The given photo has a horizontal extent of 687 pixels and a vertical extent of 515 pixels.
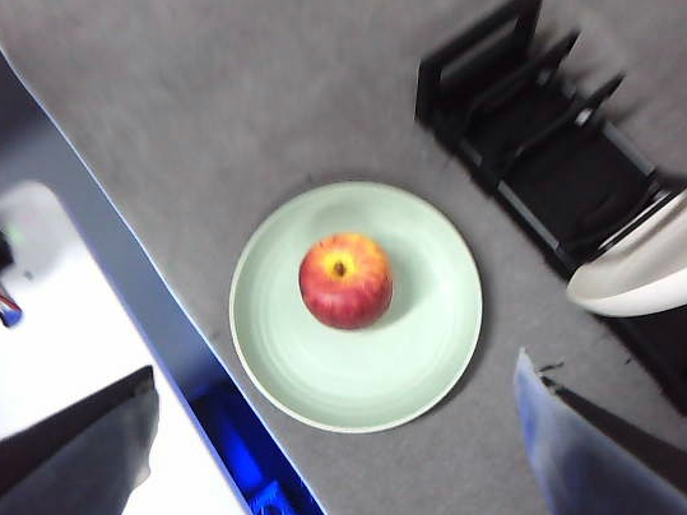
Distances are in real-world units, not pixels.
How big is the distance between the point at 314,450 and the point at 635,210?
1.009ft

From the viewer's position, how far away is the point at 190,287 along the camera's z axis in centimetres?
49.0

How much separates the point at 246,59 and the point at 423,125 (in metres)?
0.18

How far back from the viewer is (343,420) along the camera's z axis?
43.6cm

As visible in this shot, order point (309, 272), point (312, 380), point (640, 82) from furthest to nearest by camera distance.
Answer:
1. point (640, 82)
2. point (312, 380)
3. point (309, 272)

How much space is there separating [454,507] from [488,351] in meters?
0.12

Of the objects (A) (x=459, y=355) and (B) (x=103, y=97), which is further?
(B) (x=103, y=97)

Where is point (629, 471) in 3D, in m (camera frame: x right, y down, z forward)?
(0.045, 0.034, 0.091)

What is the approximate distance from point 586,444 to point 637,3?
0.57 meters

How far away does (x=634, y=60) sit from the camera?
531 mm

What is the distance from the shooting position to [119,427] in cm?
10.8

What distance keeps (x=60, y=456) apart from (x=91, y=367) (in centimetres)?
42.1

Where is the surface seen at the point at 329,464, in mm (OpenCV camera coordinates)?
(-11, 160, 440)

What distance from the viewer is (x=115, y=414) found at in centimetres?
10.6

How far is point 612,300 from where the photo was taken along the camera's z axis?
338mm

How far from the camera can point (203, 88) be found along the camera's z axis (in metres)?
0.55

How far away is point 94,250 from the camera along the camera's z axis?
0.51 m

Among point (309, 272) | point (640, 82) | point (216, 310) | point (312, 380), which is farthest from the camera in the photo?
point (640, 82)

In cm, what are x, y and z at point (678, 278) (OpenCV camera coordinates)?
(17.4, 1.1, 30.1)

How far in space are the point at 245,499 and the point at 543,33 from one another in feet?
1.60

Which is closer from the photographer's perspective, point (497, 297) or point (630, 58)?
point (497, 297)

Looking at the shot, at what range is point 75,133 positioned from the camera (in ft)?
1.78

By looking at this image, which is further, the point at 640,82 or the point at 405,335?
the point at 640,82
